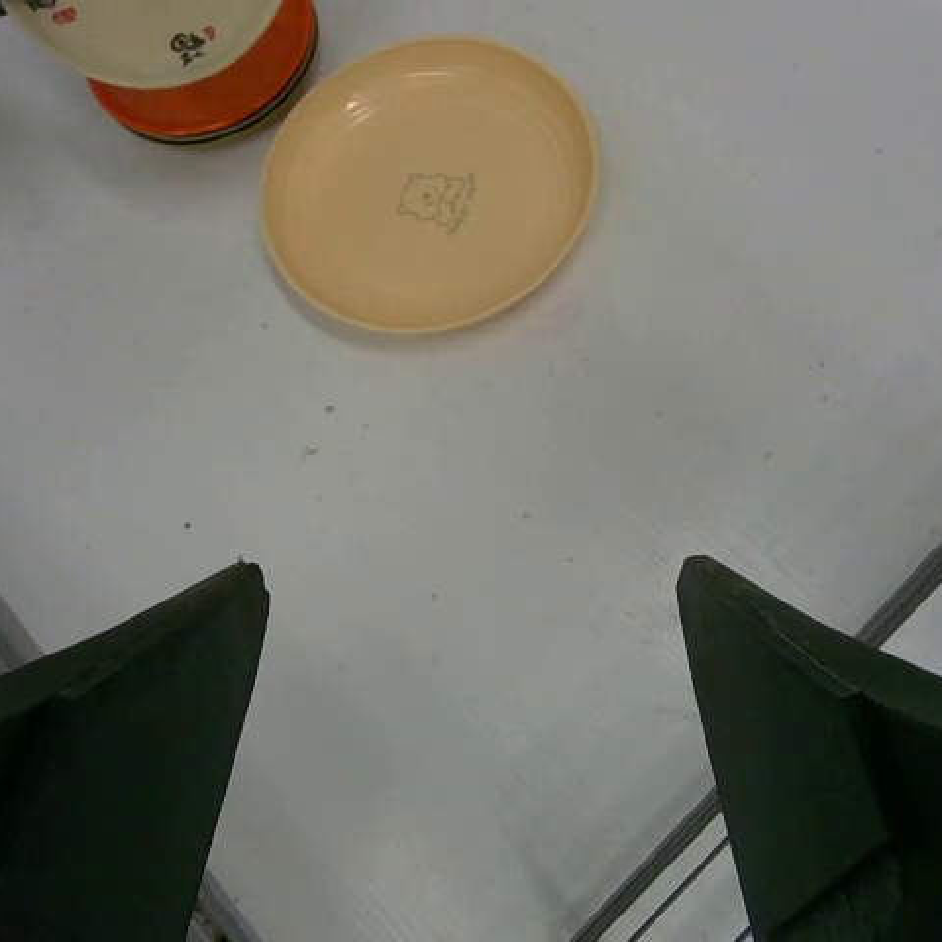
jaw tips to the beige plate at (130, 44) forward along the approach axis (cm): 35.4
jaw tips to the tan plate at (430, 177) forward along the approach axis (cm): 35.8
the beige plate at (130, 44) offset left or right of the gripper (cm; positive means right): -18.7
